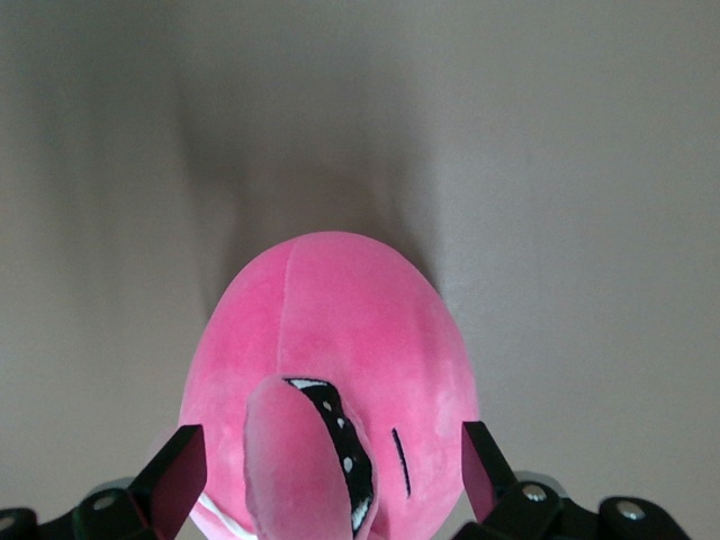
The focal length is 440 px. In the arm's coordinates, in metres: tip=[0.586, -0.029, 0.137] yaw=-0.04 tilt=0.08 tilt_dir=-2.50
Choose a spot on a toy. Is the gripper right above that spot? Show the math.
Toy: pixel (339, 360)
Going straight down, the gripper lands at: (334, 430)
Error right in the image ≈ 0.001 m
Error up in the image ≈ 0.023 m
Image right, in the arm's axes = (cos(yaw), sin(yaw)) = (cos(-0.04), sin(-0.04)) = (0.999, -0.040)
Image up, in the arm's axes = (-sin(yaw), cos(yaw)) = (0.040, 0.999)
Move = error right · image right + error up · image up = 0.001 · (0.999, -0.040) + 0.023 · (0.040, 0.999) = (0.002, 0.023) m
New position = tip + move = (0.586, -0.029) + (0.002, 0.023) = (0.588, -0.006) m
Distance to move = √(0.002² + 0.023²) = 0.023 m
Lined up (within 0.02 m)? 0.023 ≥ 0.02, so no
